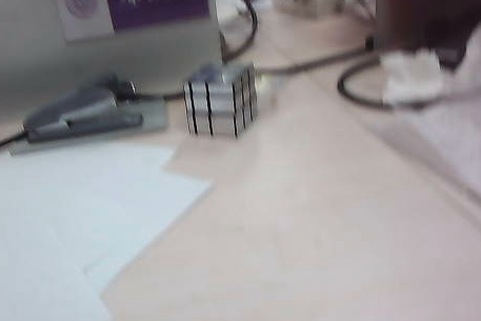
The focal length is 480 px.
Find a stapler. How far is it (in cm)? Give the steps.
Position in the image: (102, 111)
Opposite edges: (26, 120), (157, 98)
Size in pixels = √((157 - 26)² + (120 - 98)²) = 133 px
Real size ≈ 16.6 cm
Depth = focal length · real size / size in pixels = 480 · 16.6 / 133 = 59.9 cm
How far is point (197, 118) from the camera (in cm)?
51.1
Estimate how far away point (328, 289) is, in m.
0.30
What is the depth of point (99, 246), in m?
0.38
